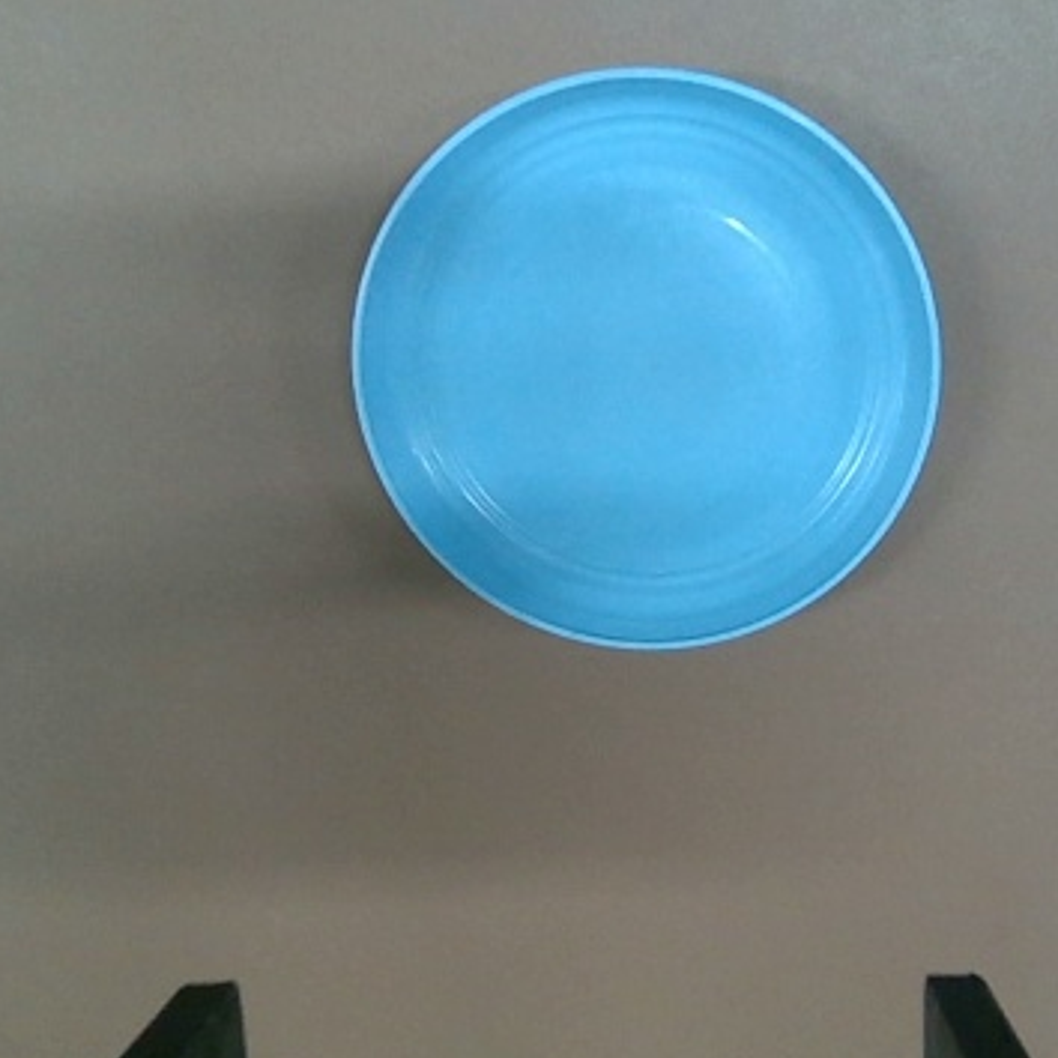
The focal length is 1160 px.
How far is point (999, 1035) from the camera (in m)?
0.130
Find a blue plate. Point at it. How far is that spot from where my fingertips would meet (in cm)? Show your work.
Where the fingertips would meet: at (587, 993), depth ≈ 16.4 cm
Blue plate: at (647, 366), depth ≈ 40.4 cm
Ahead = object depth - fingertip depth = 40.4 - 16.4 = 24.0 cm
Right of the fingertips ≈ 0.5 cm
Down from the fingertips ≈ -13.2 cm
Total distance = √(ahead² + right² + down²) = √(24.0² + 0.5² + (-13.2)²) = 27.4 cm
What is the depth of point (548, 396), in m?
0.411
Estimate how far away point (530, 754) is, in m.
0.472
